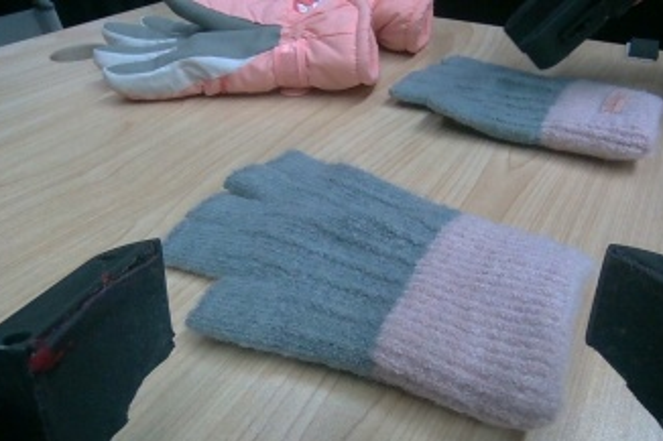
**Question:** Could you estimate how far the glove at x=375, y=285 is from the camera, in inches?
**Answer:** 6.1

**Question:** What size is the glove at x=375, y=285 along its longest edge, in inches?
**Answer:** 6.1

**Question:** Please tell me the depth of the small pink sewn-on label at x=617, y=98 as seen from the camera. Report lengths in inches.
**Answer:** 10.1

